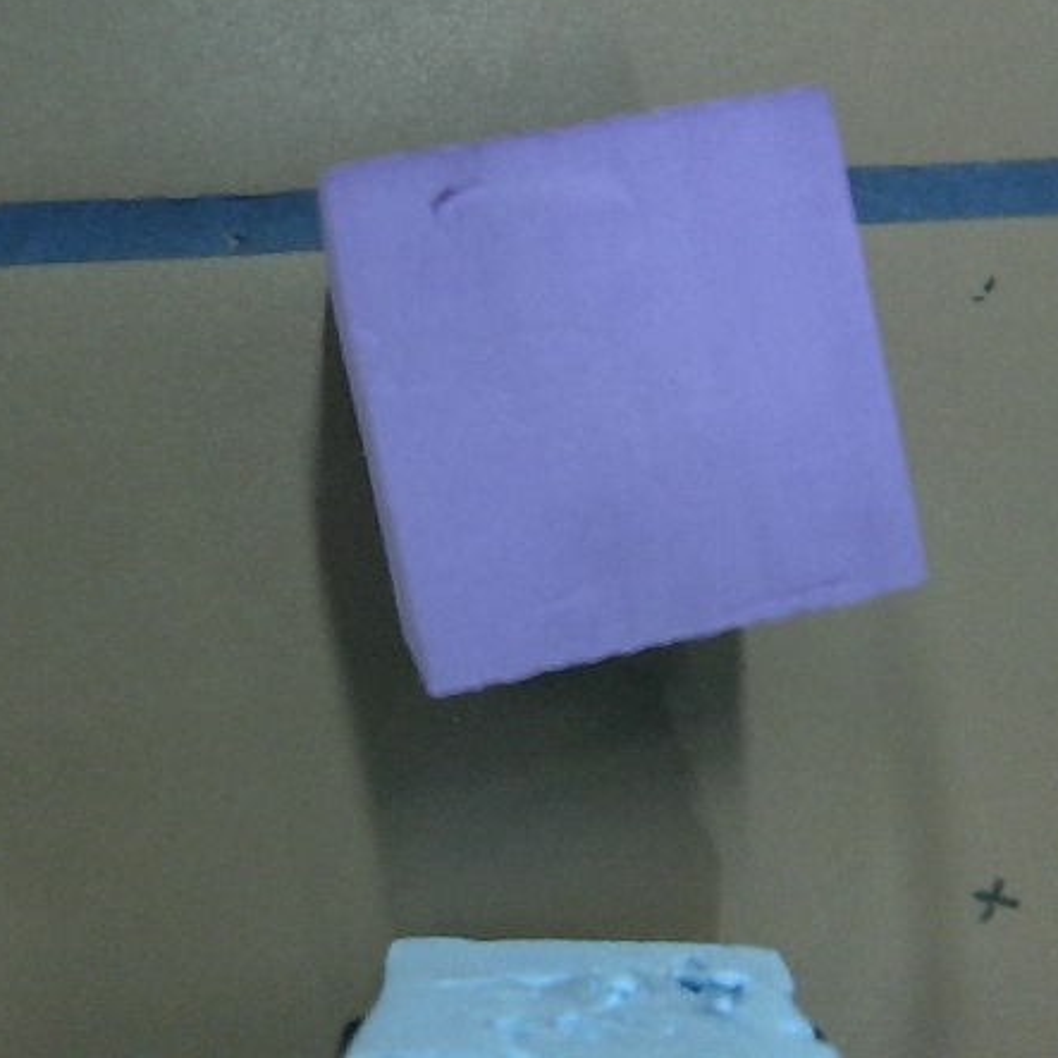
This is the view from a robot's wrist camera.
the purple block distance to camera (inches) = 5
